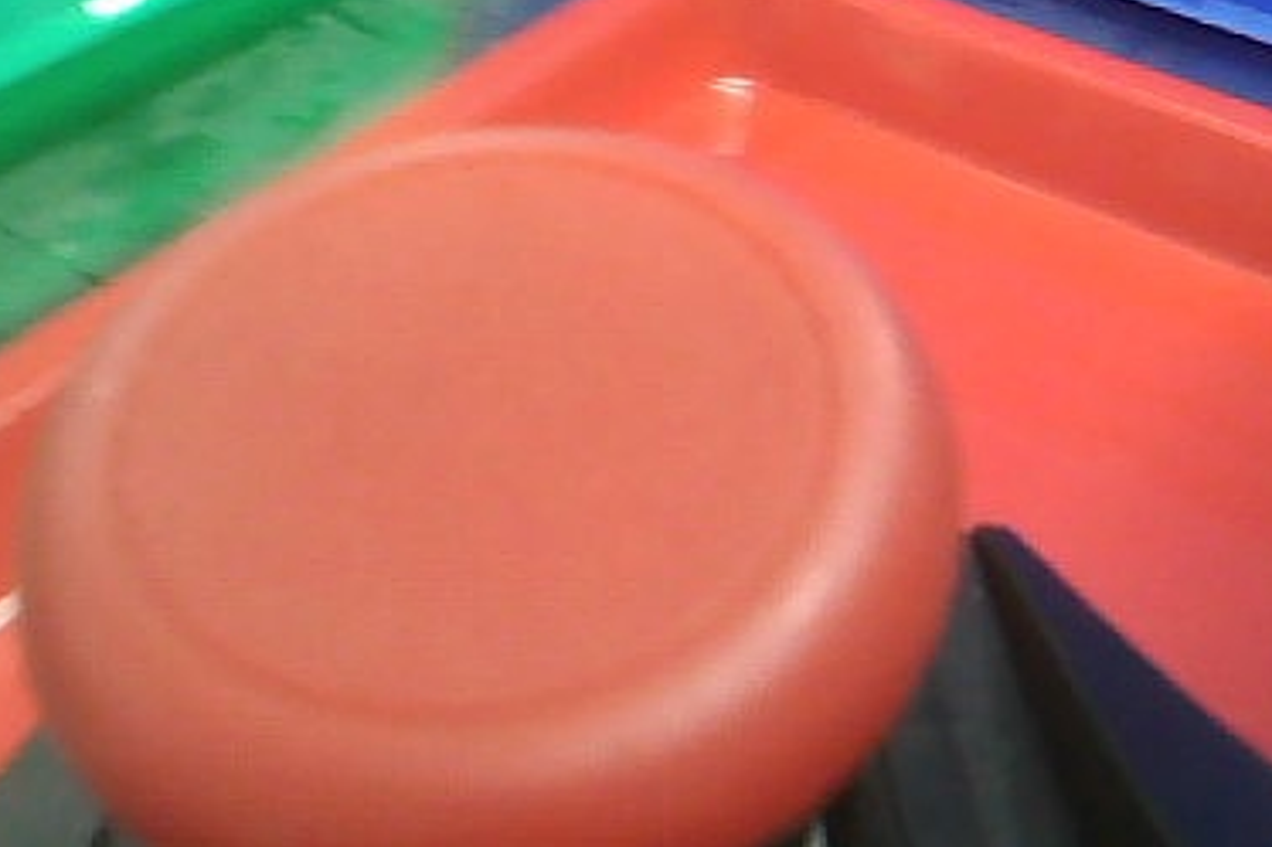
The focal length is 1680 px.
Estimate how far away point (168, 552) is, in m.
0.069
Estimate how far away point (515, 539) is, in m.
0.070
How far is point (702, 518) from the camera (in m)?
0.071
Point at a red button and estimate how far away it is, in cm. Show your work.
Pixel: (491, 539)
Edges: (24, 615), (950, 460)
Size in the image = √((950 - 24)² + (615 - 460)²) = 939 px
True size ≈ 4.1 cm
Depth = focal length · true size / size in the image = 1680 · 4.1 / 939 = 7.3 cm
